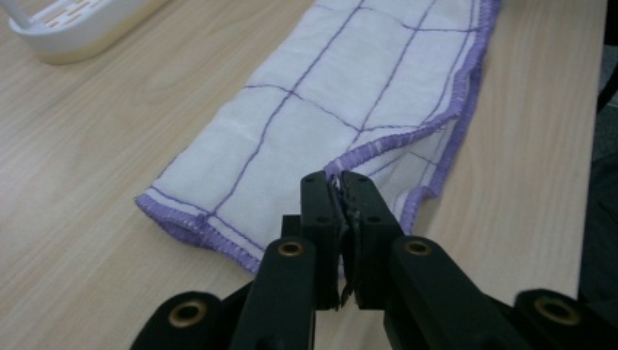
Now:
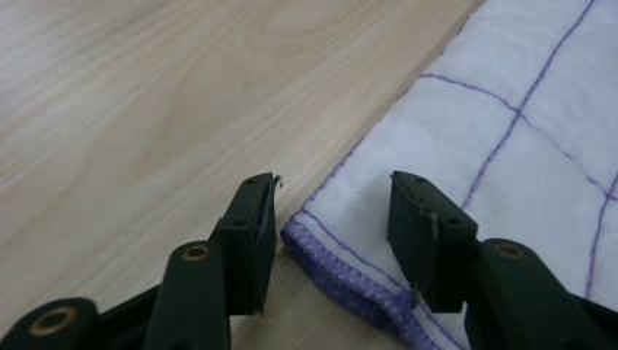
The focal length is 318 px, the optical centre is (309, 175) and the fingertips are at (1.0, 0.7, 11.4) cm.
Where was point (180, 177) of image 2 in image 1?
[82, 195]
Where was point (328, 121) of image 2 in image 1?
[185, 137]
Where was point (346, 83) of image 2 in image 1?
[199, 110]
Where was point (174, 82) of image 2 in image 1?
[80, 138]
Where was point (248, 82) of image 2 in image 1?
[131, 126]
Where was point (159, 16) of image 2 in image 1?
[71, 99]
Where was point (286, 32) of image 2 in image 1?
[159, 88]
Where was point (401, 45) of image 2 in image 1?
[240, 77]
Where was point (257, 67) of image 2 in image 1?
[137, 115]
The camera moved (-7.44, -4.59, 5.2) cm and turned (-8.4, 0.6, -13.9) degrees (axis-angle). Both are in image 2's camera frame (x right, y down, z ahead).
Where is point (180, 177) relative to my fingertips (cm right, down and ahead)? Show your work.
In image 1: (82, 195)
Lens distortion: small
Without the rotation = (82, 195) rotated by (8.4, -0.6, 13.9) degrees = (81, 92)
Shift in x = 81 − 180 = -99 px
Pixels from centre = 81 − 309 = -228 px
Depth = (focal length × move right − pixels from centre × move ahead) / shift = (318 × (-7.44) − (-228) × 5.2) / (-99) = (-2365.92 − (-1185.6)) / (-99) = -1180.32 / (-99) = 11.9 cm
Right of the camera = (x − centre x) × depth / focal length = (180 − 309) × 11.9 / 318 = -4.8 cm
Down from the camera = (y − centre y) × depth / focal length = (177 − 175) × 11.9 / 318 = 0.1 cm
From the fingertips = (right, down, depth) − fingertips = (-4.8, 0.1, 11.9) − (1.0, 0.7, 11.4) = (-5.8, -0.6, 0.5) cm
Between the fingers? no
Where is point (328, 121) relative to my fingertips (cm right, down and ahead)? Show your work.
In image 1: (185, 137)
Lens distortion: small
Without the rotation = (185, 137) rotated by (8.4, -0.6, 13.9) degrees = (196, 58)
Shift in x = 196 − 328 = -132 px
Pixels from centre = 196 − 309 = -113 px
Depth = (focal length × move right − pixels from centre × move ahead) / shift = (318 × (-7.44) − (-113) × 5.2) / (-132) = (-2365.92 − (-587.6)) / (-132) = -1778.32 / (-132) = 13.5 cm
Right of the camera = (x − centre x) × depth / focal length = (328 − 309) × 13.5 / 318 = 0.8 cm
Down from the camera = (y − centre y) × depth / focal length = (121 − 175) × 13.5 / 318 = -2.3 cm
From the fingertips = (right, down, depth) − fingertips = (0.8, -2.3, 13.5) − (1.0, 0.7, 11.4) = (-0.2, -3.0, 2.1) cm
Between the fingers? no
